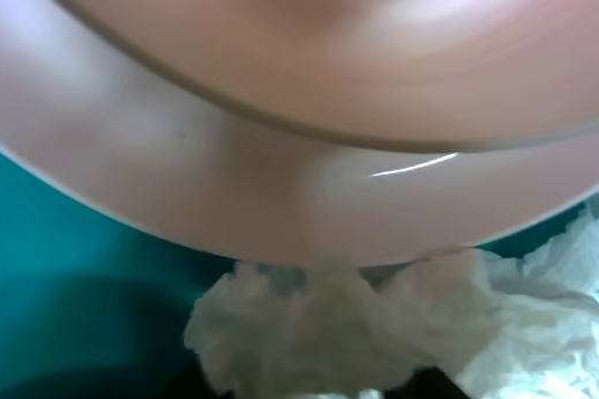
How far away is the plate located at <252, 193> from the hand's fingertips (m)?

0.041 meters.

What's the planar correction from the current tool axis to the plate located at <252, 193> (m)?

Left: 0.013 meters, up: 0.038 meters.

